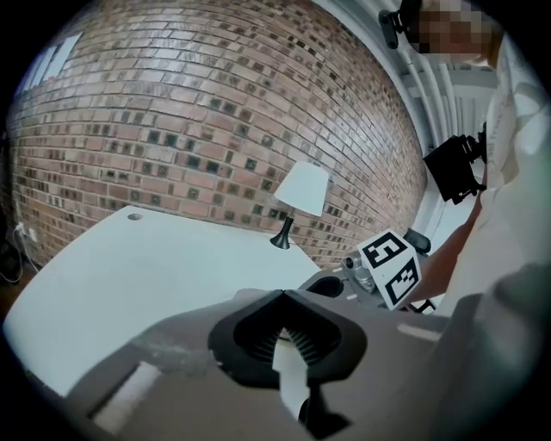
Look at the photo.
> closer to camera: the surface at column 188, row 204 or the surface at column 283, row 158?
the surface at column 188, row 204
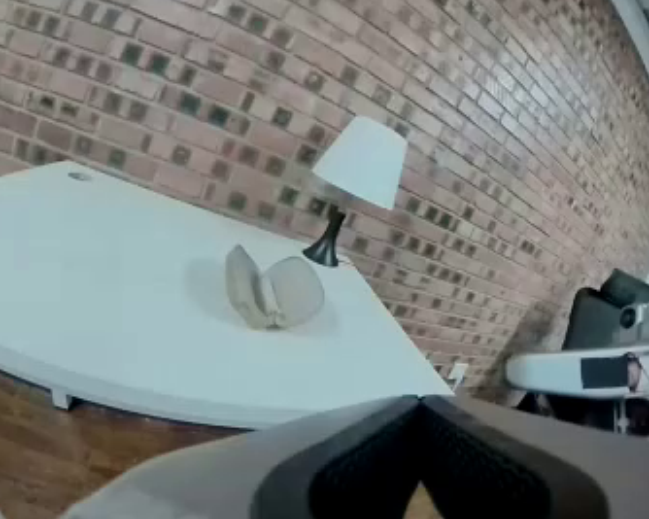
> closer to camera: the surface at column 216, row 207 or the surface at column 156, row 310?
the surface at column 156, row 310
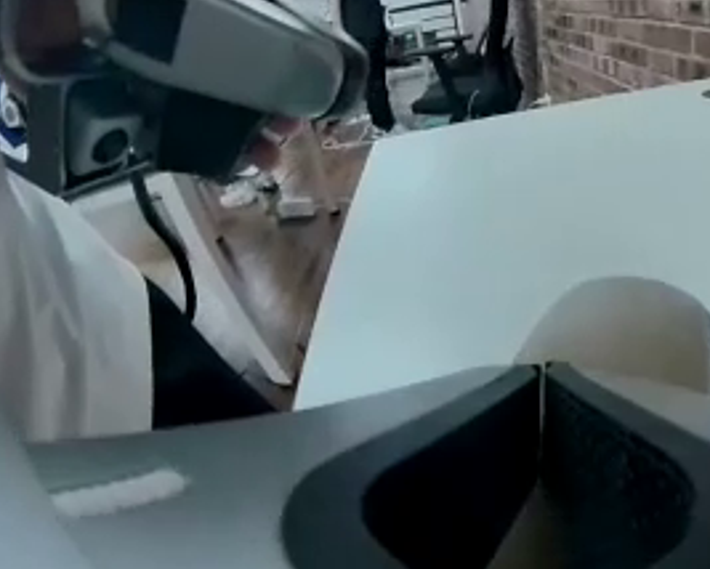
> closer to camera: the surface at column 267, row 206 or the surface at column 283, row 269?
the surface at column 283, row 269
